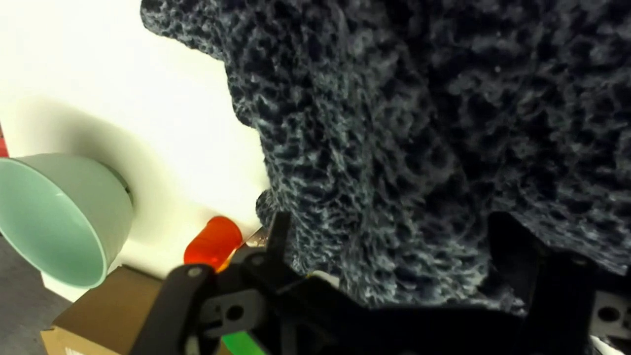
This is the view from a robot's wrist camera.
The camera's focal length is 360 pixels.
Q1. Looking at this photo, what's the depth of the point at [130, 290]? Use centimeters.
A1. 51.2

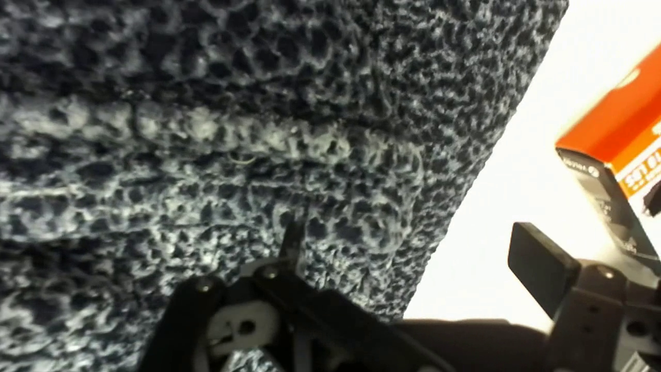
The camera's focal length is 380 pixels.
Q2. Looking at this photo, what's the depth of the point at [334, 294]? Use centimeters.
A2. 9.6

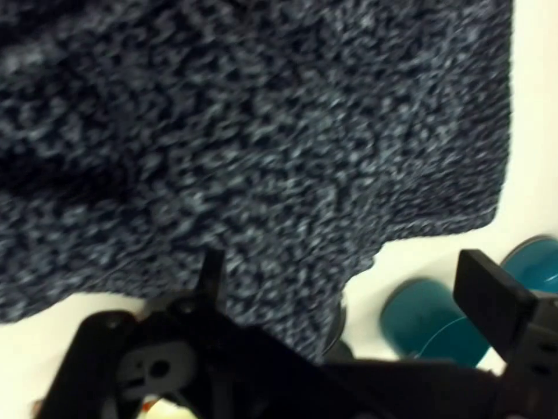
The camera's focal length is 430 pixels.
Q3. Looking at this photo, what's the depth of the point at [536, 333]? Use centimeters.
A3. 9.9

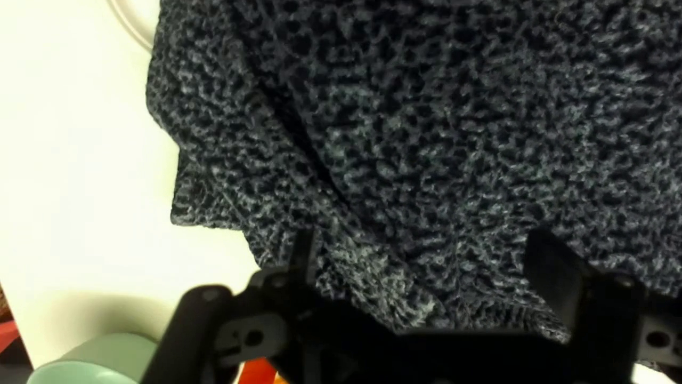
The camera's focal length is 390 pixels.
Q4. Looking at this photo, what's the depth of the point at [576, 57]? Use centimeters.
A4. 23.5

